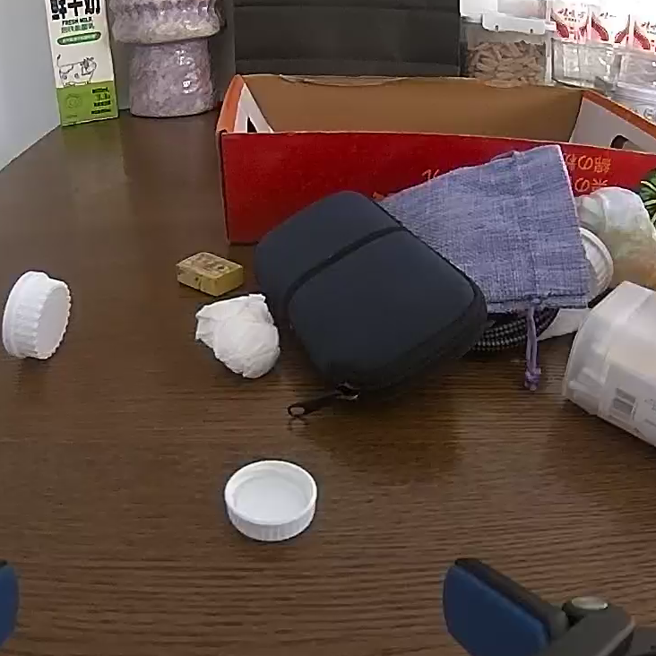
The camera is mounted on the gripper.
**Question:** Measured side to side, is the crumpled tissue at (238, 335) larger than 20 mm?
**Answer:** yes

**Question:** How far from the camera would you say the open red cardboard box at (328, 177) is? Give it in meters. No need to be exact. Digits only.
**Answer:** 0.37

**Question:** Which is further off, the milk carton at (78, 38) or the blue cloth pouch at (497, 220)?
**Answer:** milk carton

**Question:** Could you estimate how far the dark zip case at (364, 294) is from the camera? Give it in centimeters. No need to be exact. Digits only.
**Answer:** 27

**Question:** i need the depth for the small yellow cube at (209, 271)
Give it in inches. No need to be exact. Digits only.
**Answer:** 14

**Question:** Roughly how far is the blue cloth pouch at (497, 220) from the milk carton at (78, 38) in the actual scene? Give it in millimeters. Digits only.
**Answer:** 615

